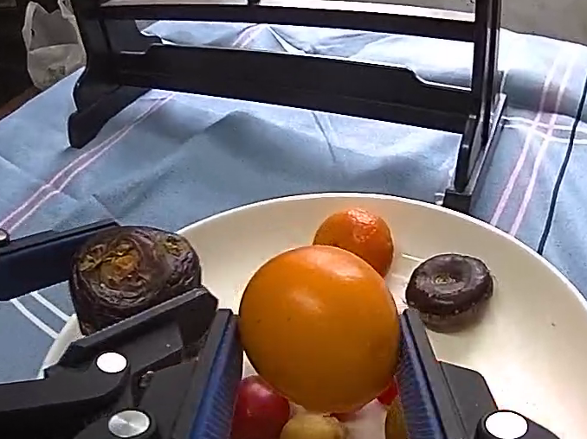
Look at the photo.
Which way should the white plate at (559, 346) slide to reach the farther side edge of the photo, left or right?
left
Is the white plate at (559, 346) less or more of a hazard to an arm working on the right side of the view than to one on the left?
more
